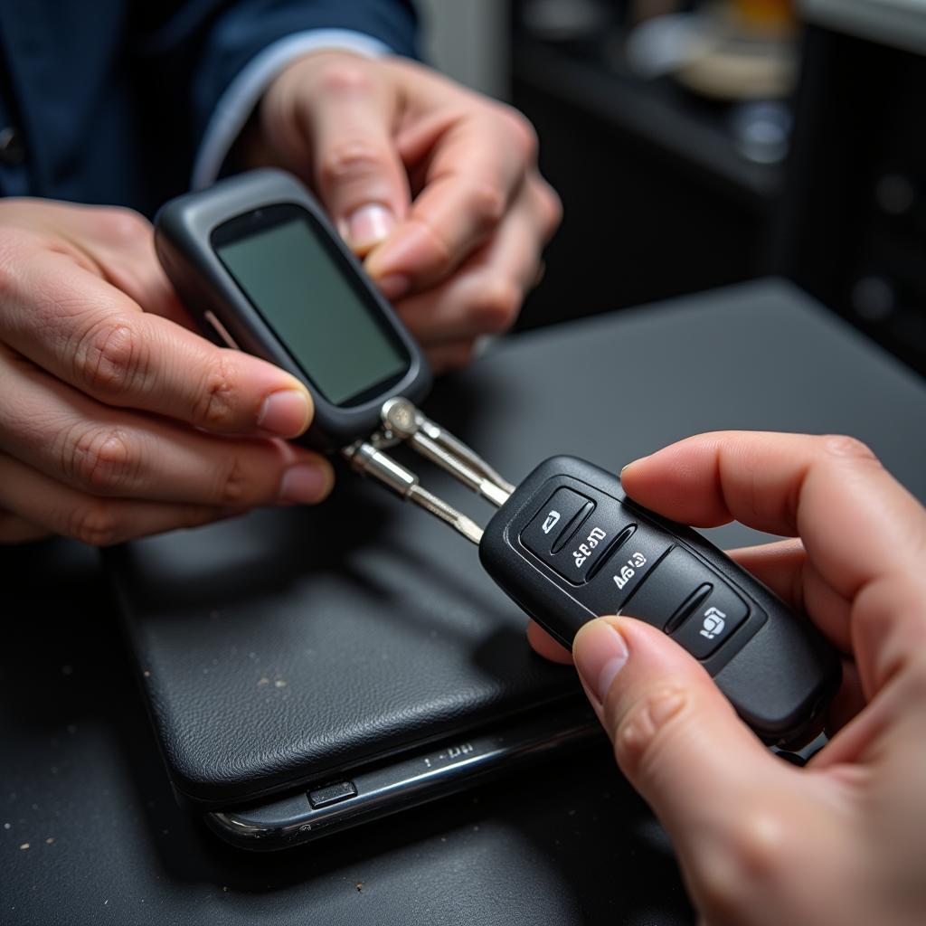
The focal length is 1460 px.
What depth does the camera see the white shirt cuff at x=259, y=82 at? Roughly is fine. 0.46m
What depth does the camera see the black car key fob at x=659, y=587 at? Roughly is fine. 0.28m
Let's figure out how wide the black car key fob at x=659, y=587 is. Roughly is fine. 0.03m
